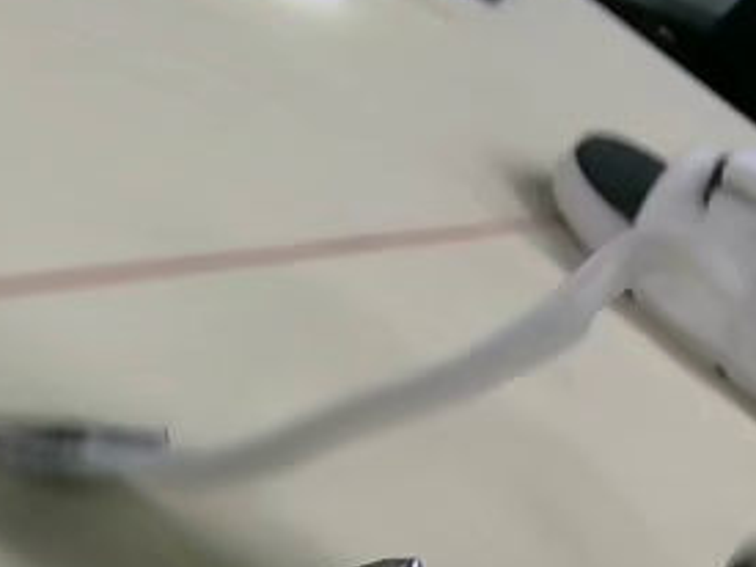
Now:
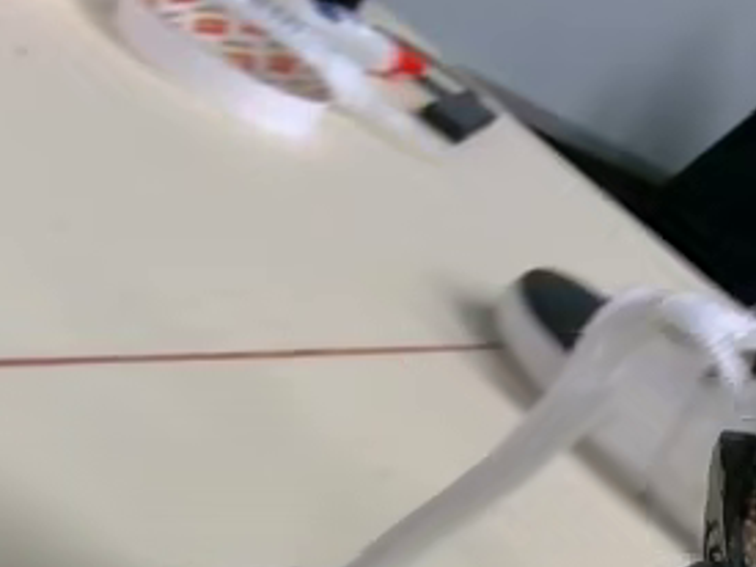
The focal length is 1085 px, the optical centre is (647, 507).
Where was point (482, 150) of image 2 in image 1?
[521, 5]
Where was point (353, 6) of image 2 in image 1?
out of view
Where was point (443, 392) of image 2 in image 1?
[505, 274]
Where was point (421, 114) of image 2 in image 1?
out of view
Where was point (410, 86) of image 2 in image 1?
out of view
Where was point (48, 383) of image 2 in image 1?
[104, 299]
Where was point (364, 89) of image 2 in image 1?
out of view
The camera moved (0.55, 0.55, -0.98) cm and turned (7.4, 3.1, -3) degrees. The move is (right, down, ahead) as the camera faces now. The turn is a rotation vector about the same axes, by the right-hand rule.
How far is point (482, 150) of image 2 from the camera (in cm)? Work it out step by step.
Same point in image 1: (521, 5)
Lens distortion: small
With the camera's turn undone = (521, 5) rotated by (-7.4, -3.1, 3) degrees = (491, 157)
Shift in x = 491 - 482 = 9 px, too small to triangulate
Estimated depth ~ 61.9 cm
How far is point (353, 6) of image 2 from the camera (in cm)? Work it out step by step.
Same point in image 1: out of view, so can't triangulate
Estimated depth ~ 57.6 cm
